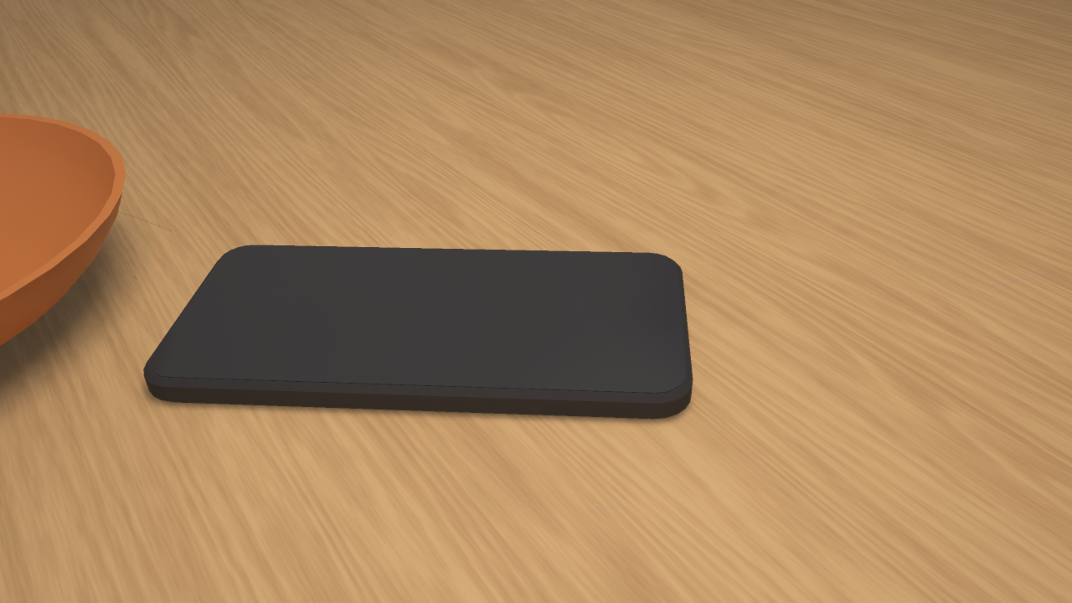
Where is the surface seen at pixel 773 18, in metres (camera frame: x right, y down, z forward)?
(0.128, -0.153, 0.483)

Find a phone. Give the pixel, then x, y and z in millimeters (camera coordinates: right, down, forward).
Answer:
[433,332], at (-28, 9, 243)

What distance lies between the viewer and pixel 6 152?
0.307m

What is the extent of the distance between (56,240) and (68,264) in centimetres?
6.4

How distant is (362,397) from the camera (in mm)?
226

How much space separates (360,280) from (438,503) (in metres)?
0.087

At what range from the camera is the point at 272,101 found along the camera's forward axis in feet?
1.324

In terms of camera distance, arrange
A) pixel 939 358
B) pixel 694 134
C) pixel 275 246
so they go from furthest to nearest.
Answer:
pixel 694 134 → pixel 275 246 → pixel 939 358

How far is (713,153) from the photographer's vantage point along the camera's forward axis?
34.8 centimetres

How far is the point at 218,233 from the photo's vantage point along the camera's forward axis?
1.007 ft

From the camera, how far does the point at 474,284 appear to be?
0.262m

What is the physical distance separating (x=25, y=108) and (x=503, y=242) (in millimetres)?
254

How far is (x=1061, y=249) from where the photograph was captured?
284mm

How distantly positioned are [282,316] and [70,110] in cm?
22.3

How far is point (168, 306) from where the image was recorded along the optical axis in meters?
0.271

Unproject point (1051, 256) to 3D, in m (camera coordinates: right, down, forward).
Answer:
(0.162, -0.014, 0.281)

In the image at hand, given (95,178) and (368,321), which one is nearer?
(368,321)

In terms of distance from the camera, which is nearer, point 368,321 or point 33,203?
point 368,321
